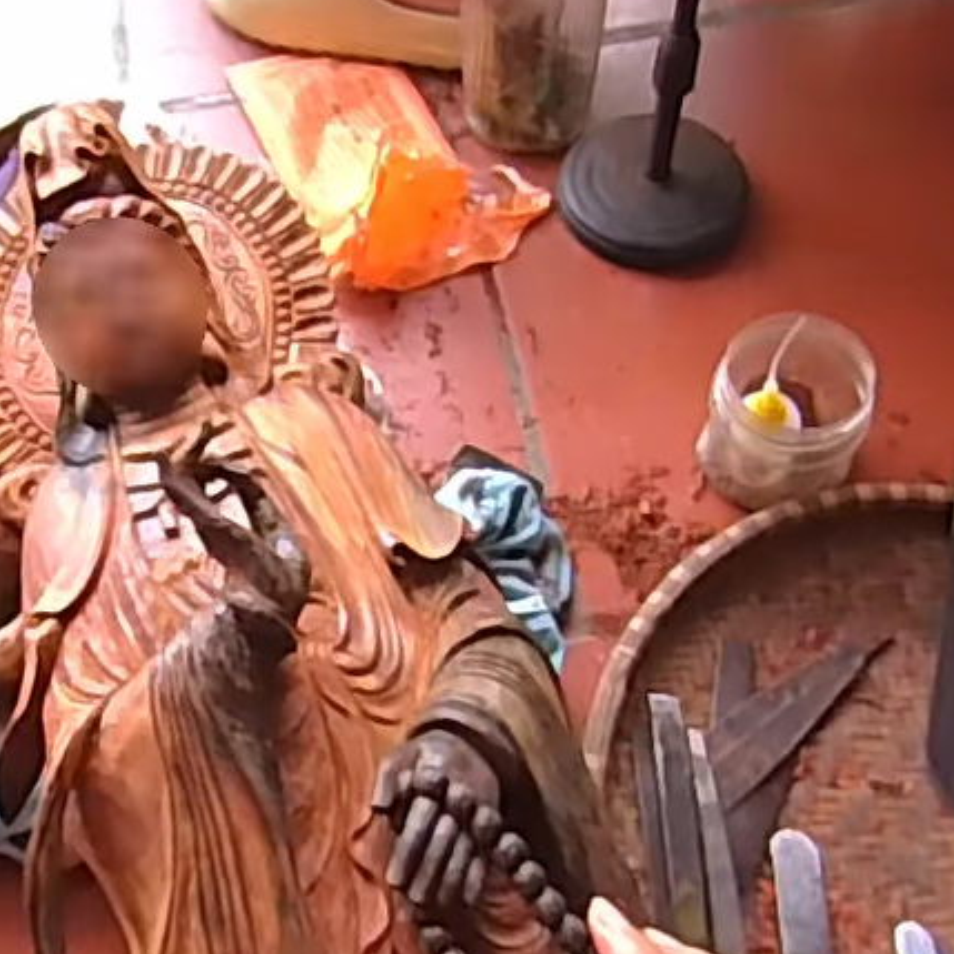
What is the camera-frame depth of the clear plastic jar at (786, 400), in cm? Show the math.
Edges: (780, 314), (780, 502)
Actual size across the line of sight: about 9.5 cm
Size in pixels = 502 - 314 = 188 px
Focal length: about 1240 px
Distance = focal length * actual size / size in pixels = 1240 * 9.5 / 188 = 62.7 cm
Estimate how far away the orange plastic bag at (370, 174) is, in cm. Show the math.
Edges: (235, 65), (479, 268)
Actual size across the line of sight: about 19.5 cm
Size in pixels = sqrt((479 - 235)^2 + (268 - 65)^2) = 317 px
Distance = focal length * actual size / size in pixels = 1240 * 19.5 / 317 = 76.3 cm
